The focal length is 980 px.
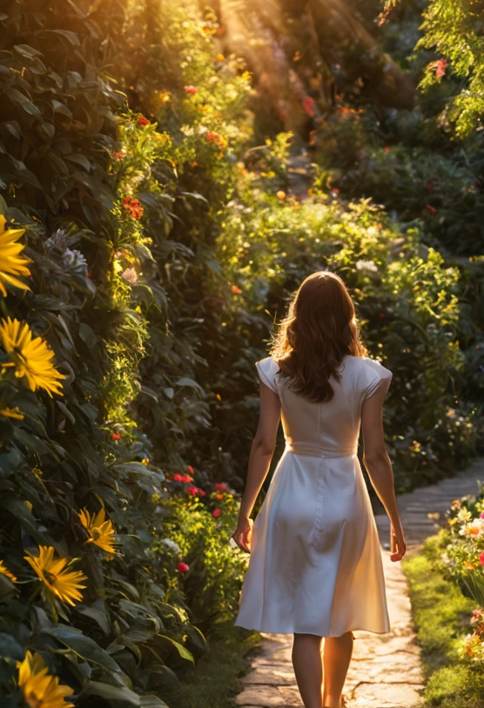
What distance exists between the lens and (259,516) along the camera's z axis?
11.5 feet

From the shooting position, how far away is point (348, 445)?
134 inches

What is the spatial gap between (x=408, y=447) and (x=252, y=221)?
2.66m

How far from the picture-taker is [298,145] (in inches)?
590

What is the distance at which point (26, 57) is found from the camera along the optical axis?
2.72 m

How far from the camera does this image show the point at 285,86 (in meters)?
14.5

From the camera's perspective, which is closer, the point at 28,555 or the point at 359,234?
the point at 28,555

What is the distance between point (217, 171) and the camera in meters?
5.89

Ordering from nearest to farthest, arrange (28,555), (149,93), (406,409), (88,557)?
(28,555)
(88,557)
(149,93)
(406,409)

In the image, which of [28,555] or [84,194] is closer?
[28,555]

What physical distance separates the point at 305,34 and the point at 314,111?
127cm

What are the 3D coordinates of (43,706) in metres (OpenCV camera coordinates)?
(-0.33, 0.58, 1.67)

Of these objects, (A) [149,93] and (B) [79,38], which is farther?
(A) [149,93]

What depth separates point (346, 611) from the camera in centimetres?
338

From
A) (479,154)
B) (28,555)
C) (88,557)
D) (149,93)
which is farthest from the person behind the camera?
(479,154)

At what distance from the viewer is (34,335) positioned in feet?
8.19

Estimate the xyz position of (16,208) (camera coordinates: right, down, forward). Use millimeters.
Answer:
(-589, -380, 2555)

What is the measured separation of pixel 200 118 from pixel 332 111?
9.58 meters

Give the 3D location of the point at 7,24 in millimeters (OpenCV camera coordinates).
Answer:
(-670, -940, 2773)

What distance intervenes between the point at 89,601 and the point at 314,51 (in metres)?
13.3

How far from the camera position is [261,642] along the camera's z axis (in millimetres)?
4723

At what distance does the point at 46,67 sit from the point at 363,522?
182 cm

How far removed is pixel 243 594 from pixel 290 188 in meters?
9.60
